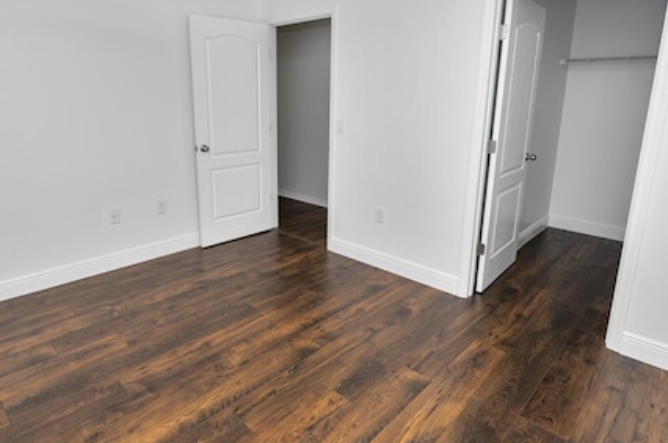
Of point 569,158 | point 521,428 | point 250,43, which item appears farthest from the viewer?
point 569,158

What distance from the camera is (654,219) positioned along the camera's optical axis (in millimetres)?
2368

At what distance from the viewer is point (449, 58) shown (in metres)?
2.85

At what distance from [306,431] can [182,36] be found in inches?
122

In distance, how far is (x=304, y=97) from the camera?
5426 mm

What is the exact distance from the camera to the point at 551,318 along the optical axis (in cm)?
294

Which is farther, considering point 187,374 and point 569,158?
point 569,158

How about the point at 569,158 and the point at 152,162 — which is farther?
the point at 569,158

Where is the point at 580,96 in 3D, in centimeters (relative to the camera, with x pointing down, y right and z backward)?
(-127, 244, -437)

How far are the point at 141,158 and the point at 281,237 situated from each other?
156cm

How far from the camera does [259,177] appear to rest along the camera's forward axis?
4.22 meters

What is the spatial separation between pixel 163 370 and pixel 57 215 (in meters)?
1.58

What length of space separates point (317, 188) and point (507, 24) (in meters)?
3.29

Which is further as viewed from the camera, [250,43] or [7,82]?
[250,43]

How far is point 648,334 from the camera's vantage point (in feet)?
8.28

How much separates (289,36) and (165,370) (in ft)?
14.4

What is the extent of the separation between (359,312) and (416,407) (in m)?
0.88

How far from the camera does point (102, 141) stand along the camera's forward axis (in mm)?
3109

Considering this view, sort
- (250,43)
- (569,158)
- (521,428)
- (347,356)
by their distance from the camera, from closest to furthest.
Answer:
1. (521,428)
2. (347,356)
3. (250,43)
4. (569,158)

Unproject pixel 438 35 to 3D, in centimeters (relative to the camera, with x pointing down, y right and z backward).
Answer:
(-127, 70, -286)

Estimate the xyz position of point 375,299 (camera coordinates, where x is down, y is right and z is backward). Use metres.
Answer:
(0.54, 0.28, -3.10)

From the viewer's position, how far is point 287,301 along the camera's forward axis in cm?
303

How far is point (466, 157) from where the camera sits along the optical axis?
2.95 metres
